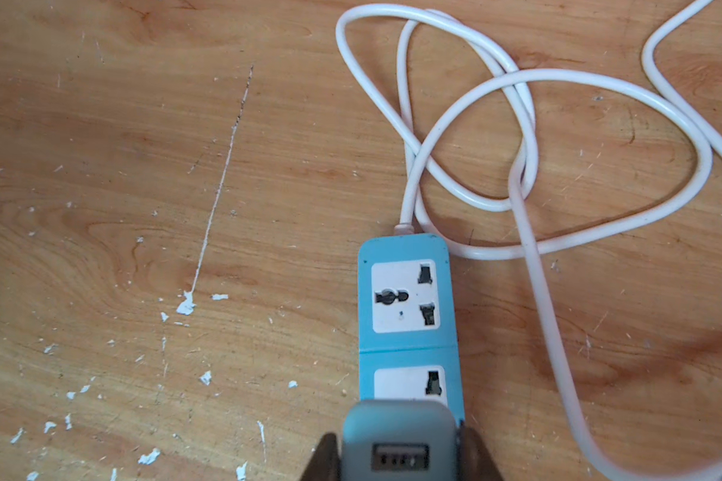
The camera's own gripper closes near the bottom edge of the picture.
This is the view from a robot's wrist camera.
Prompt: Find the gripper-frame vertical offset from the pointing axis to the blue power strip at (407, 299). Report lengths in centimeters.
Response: You'd move 3.4 centimeters down.

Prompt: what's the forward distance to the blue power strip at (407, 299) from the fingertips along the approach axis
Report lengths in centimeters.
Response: 10.4 centimeters in the pointing direction.

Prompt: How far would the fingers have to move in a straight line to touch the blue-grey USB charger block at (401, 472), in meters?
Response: Looks like 0.014 meters.

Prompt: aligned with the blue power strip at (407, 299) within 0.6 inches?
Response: No.

